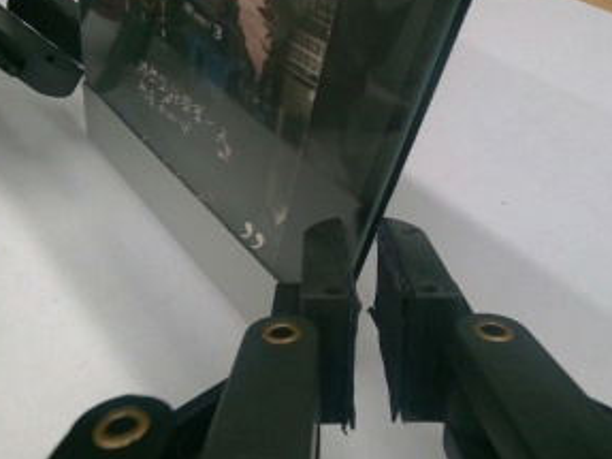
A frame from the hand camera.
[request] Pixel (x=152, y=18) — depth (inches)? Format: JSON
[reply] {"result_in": 5.7}
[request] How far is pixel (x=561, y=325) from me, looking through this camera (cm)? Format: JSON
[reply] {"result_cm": 16.4}
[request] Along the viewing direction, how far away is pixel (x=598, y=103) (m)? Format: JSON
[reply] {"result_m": 0.260}
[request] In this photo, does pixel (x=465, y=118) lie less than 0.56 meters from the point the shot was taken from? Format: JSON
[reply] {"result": true}
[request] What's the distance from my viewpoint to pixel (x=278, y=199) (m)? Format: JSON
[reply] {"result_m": 0.113}
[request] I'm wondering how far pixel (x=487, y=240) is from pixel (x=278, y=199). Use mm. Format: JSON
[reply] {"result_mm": 112}
